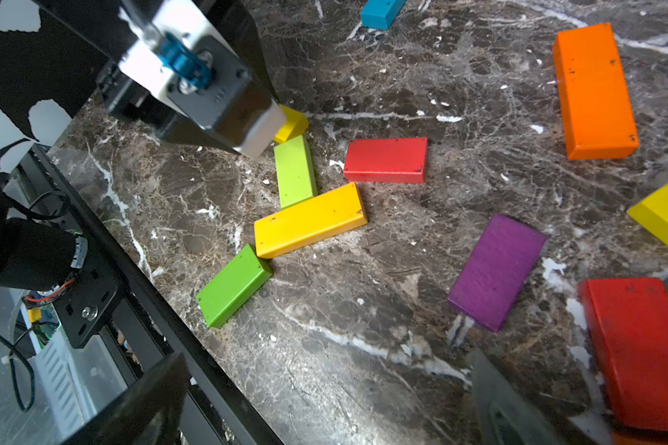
How long is the red bar at (381, 161) at its longest point?
A. 0.110 metres B. 0.204 metres C. 0.059 metres
-> C.
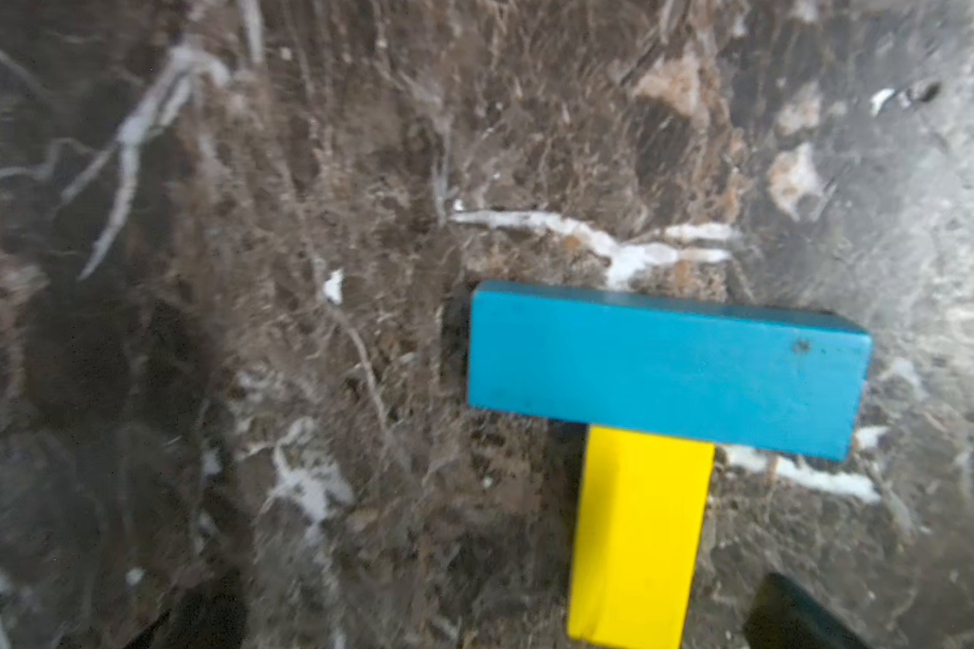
How long is the cyan block at (695, 370) at its longest point?
A. 0.143 metres B. 0.090 metres
-> B.
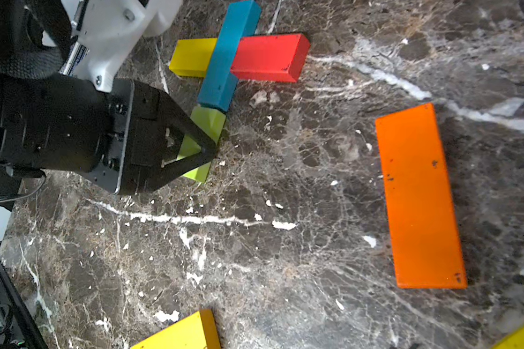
How long is the orange block at (429, 266) at its longest point?
A. 0.350 metres B. 0.088 metres C. 0.175 metres D. 0.700 metres
-> B.
